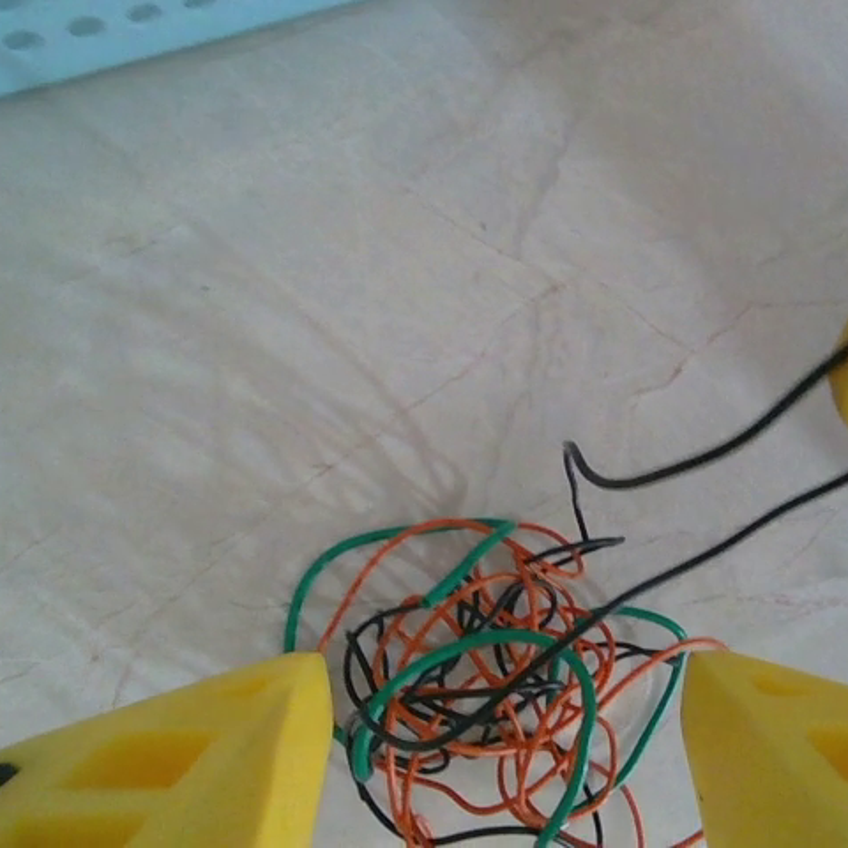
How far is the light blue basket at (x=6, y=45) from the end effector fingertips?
~188 mm.
